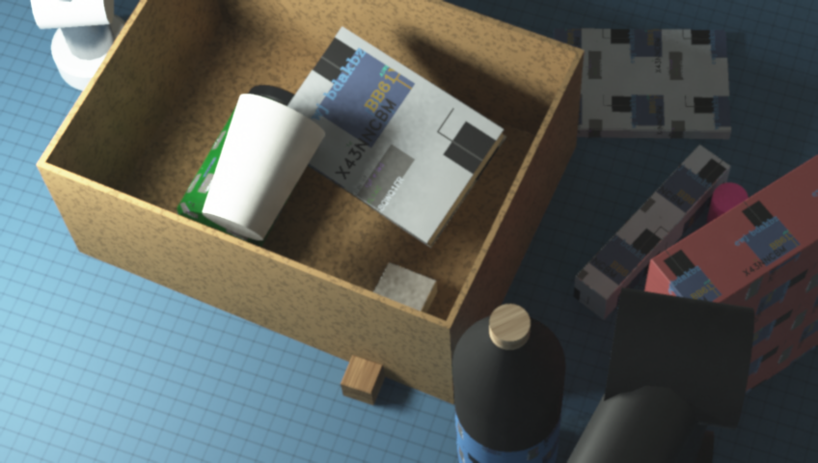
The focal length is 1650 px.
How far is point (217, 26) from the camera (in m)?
1.716
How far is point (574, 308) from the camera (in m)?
1.557
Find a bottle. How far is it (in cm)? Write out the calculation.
Location: (508, 390)
Endpoints: (453, 383), (563, 383)
Apparent size = 563 - 453 = 110 px
True size: about 8.5 cm
Distance = focal length * true size / apparent size = 1650 * 8.5 / 110 = 127.5 cm
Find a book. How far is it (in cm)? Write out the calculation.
Location: (394, 136)
Endpoints: (305, 81), (470, 190)
Apparent size = sqrt((470 - 305)^2 + (190 - 81)^2) = 198 px
True size: about 18.4 cm
Distance = focal length * true size / apparent size = 1650 * 18.4 / 198 = 153.3 cm
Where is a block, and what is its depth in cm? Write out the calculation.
Location: (363, 380)
Endpoints: (356, 399), (369, 361)
Apparent size = sqrt((369 - 356)^2 + (399 - 361)^2) = 40 px
True size: about 3.7 cm
Distance = focal length * true size / apparent size = 1650 * 3.7 / 40 = 152.6 cm
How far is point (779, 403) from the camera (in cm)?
150.3
